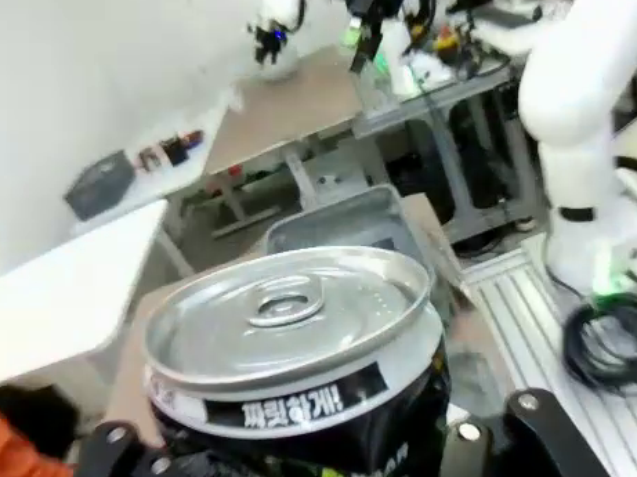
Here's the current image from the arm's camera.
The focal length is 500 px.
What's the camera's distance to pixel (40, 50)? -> Depth: 2.43 m.
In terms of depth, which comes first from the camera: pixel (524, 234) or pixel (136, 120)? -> Should be pixel (524, 234).
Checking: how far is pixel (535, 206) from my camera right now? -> It's about 2.01 m away.
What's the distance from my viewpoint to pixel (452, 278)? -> Close to 0.64 m.
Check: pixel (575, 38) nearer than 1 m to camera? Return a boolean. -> true
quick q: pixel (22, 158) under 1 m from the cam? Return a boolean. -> false
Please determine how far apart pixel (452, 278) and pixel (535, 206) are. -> Approximately 1.58 m.
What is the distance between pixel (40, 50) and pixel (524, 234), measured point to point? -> They're about 2.71 m apart.
